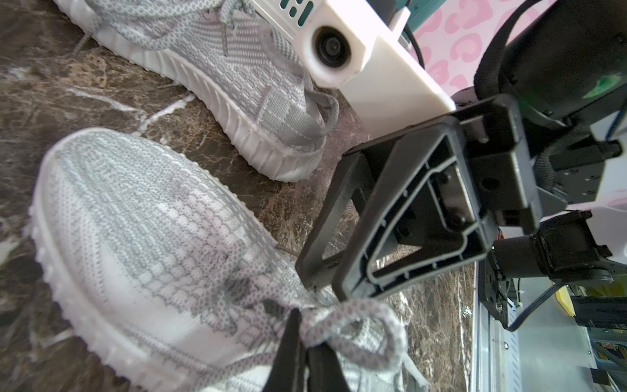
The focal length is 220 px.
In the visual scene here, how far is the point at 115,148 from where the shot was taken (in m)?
0.122

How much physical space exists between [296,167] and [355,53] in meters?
0.094

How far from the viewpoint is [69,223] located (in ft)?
0.328

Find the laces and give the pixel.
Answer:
(356, 315)

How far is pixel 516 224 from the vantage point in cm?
11.0

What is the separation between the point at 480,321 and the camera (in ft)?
1.054

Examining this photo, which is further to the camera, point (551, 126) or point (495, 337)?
point (495, 337)

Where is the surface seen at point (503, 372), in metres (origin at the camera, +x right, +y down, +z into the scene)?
(0.284, 0.239, 0.314)

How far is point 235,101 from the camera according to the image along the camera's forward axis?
0.489 feet

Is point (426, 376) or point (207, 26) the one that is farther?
point (426, 376)

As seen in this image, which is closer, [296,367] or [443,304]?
[296,367]

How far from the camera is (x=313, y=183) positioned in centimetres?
22.1

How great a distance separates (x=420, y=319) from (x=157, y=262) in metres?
0.268

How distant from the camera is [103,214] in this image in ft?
0.349

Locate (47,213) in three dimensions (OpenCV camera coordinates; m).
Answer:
(-0.117, 0.008, 0.098)

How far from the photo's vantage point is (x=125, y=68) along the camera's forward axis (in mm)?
155

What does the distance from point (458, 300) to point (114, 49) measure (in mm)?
442

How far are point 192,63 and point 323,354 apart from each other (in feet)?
0.548
